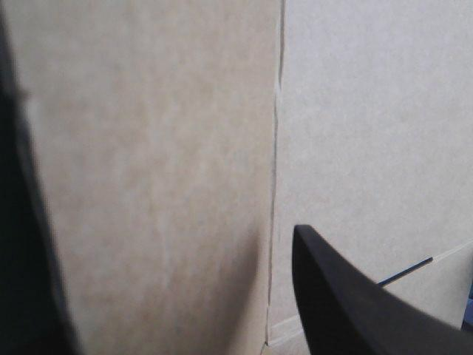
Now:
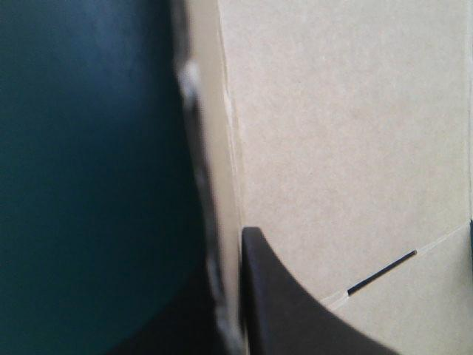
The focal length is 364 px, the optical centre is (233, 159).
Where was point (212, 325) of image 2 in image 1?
on the gripper
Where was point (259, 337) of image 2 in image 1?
on the gripper
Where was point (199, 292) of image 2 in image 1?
on the gripper
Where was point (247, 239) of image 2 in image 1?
on the gripper
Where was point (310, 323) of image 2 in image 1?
on the gripper
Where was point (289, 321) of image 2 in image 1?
on the gripper
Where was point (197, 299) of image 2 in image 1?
on the gripper
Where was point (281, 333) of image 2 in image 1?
on the gripper
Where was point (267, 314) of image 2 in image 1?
on the gripper
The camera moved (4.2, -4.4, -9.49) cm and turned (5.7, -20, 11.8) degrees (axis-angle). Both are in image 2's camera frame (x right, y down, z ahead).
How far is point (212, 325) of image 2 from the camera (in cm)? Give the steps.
Match in image 1: it moves with the camera, so can't triangulate
Depth: about 6.7 cm
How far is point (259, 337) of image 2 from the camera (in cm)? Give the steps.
Match in image 1: it moves with the camera, so can't triangulate
Depth: about 6.4 cm
